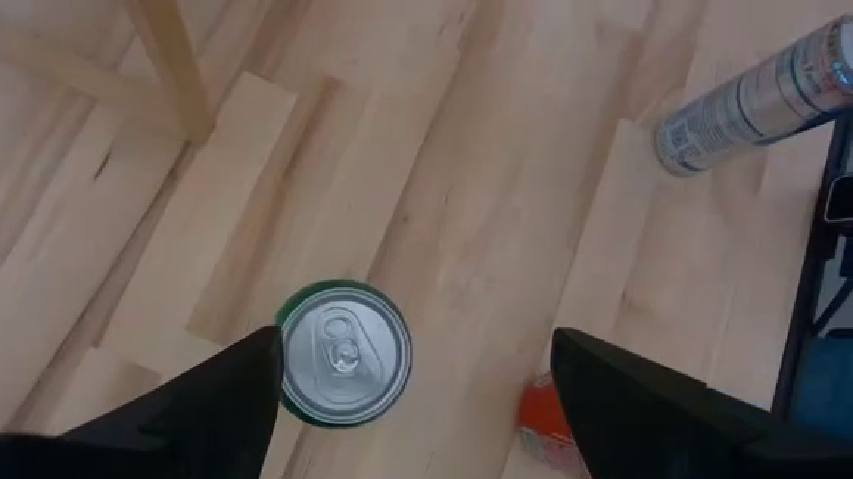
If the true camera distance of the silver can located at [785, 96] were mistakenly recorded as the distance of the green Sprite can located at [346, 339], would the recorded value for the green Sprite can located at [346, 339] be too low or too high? too high
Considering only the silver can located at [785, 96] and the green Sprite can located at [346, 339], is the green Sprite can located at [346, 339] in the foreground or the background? the foreground
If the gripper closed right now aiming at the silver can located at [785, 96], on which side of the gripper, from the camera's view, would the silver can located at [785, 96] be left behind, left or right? right
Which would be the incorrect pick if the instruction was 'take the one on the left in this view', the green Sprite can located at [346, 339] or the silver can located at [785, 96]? the silver can
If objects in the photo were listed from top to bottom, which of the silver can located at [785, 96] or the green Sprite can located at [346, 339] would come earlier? the silver can
